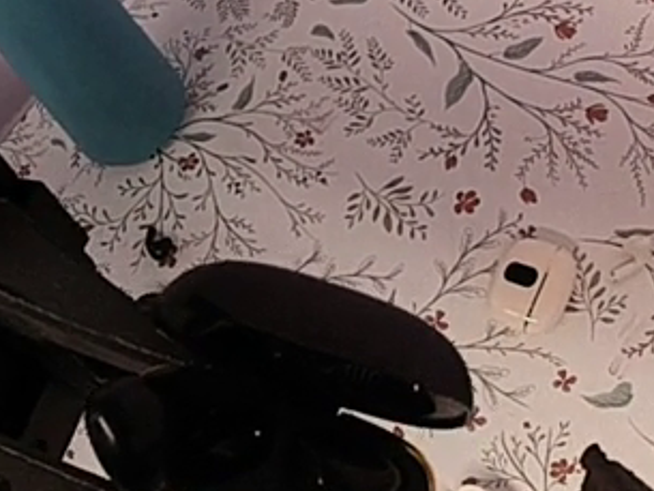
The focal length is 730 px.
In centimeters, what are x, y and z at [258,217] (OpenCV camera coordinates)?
(-4.6, -1.9, 49.5)

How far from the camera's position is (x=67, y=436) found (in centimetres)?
16.9

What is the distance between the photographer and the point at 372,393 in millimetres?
112

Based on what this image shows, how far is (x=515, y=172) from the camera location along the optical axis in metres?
0.450

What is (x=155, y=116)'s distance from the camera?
1.718 feet

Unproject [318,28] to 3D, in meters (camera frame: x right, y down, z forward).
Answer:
(-0.006, -0.168, 0.552)

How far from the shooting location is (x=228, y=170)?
0.518 m

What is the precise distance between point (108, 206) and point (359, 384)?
46.2cm

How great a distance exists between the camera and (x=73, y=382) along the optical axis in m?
0.164

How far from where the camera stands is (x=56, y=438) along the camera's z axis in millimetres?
167

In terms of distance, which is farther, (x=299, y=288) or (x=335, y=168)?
(x=335, y=168)

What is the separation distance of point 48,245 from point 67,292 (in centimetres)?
1.2

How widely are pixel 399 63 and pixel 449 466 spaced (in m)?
0.283

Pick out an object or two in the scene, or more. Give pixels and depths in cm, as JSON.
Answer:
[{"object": "open case", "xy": [331, 455], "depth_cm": 11.2}, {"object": "dark earbud", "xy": [140, 436], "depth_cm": 10.2}]

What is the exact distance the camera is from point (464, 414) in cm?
11.0

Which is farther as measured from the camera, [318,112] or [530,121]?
[318,112]

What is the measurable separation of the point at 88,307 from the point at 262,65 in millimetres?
447

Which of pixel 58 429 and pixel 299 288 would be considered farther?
pixel 58 429
